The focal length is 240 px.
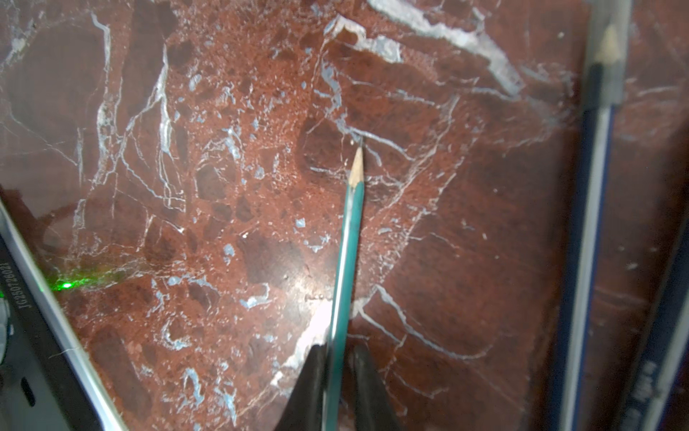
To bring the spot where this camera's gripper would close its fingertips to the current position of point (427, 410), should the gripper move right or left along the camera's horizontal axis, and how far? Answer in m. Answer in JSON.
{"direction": "right", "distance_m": 0.033}

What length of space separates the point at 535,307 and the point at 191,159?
157 mm

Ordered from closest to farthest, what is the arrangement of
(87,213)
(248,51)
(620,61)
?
(620,61) < (248,51) < (87,213)

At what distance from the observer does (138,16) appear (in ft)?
0.444

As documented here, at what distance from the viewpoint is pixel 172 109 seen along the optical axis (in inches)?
4.97

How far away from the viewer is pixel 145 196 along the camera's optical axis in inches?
5.04

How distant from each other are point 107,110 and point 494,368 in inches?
8.71

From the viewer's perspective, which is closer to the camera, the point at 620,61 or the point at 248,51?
the point at 620,61

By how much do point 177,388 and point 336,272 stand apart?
9.7 cm

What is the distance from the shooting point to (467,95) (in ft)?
0.301

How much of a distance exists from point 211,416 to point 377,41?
17.2 cm

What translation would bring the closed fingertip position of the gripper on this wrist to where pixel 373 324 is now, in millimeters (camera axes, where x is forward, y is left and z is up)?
(1, -13, 11)

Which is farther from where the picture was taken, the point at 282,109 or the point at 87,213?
the point at 87,213

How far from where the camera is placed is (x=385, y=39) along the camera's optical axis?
0.100 metres

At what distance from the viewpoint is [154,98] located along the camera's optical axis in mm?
130

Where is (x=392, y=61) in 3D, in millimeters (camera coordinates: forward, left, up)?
(99, -23, 59)

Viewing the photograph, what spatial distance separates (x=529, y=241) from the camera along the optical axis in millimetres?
85

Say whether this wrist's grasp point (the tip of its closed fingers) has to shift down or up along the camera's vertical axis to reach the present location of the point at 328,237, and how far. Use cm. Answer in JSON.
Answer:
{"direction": "up", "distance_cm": 4.2}

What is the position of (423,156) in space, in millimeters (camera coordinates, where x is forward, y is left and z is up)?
(95, -33, 22)

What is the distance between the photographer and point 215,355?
0.371ft

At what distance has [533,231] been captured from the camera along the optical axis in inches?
3.33

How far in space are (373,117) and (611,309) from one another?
10.2 centimetres

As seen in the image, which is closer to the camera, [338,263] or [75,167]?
[338,263]

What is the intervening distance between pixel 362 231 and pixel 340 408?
0.218 ft

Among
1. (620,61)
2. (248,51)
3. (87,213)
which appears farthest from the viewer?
(87,213)

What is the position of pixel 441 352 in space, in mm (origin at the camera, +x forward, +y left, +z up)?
(90, -39, -47)

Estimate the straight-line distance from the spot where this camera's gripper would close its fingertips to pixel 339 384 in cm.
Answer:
1.1
